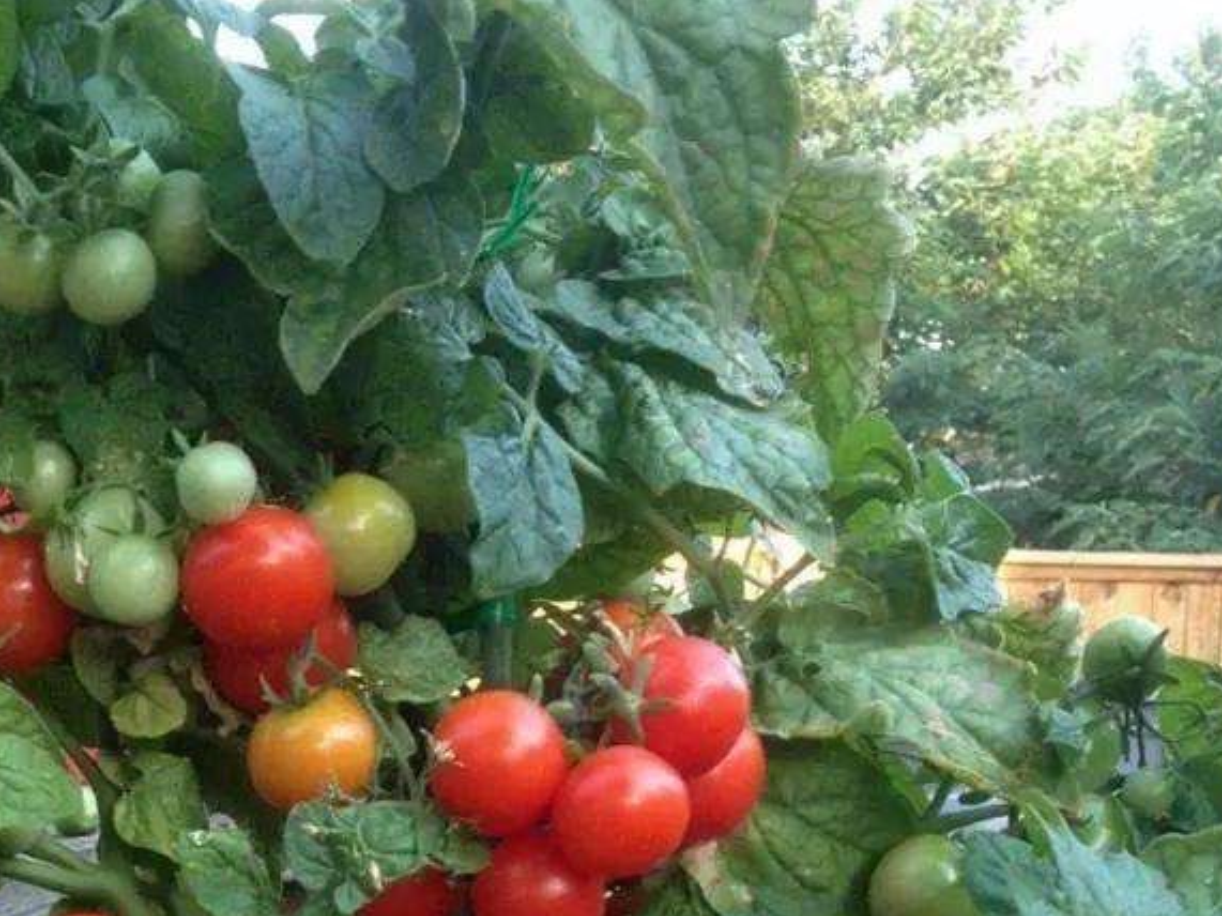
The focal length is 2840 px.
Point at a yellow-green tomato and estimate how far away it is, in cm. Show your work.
Pixel: (362, 531)
Endpoints: (352, 476), (373, 589)
Apparent size = √((373 - 352)² + (589 - 476)²) = 115 px
Physical size ≈ 2.6 cm
Depth = focal length × physical size / apparent size = 2840 × 2.6 / 115 = 64.2 cm
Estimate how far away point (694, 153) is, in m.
0.562
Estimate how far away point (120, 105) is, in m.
0.647
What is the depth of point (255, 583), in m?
0.625
